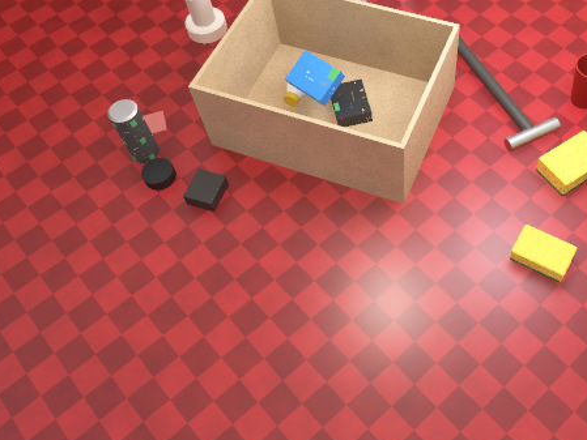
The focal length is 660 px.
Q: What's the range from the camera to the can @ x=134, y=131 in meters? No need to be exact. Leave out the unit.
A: 1.2
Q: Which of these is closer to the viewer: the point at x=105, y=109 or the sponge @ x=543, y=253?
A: sponge @ x=543, y=253
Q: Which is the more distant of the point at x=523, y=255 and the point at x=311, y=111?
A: point at x=311, y=111
